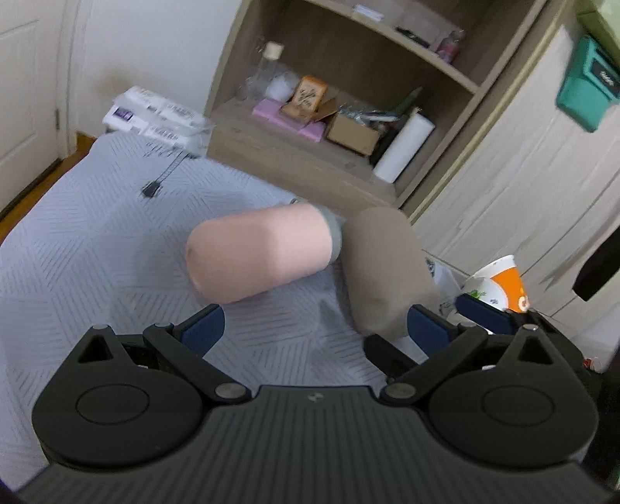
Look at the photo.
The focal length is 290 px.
[request] If a caption for this image read 'the white printed paper cup at (486,287) is on the right, the taupe cup at (384,271) is on the left', would the caption contain an error?
[reply] no
[request] Would the white printed paper cup at (486,287) take up more of the picture if it were relocated to the pink cup at (260,252)'s position?
[reply] yes
[request] Does `assert z(the white printed paper cup at (486,287)) >= z(the pink cup at (260,252))` pass, with z the distance along the camera's optical axis?
[reply] yes
[request] If you edit the photo so the pink cup at (260,252) and the taupe cup at (384,271) trade places, would the taupe cup at (384,271) then be on the left or right of the pink cup at (260,252)?
[reply] left
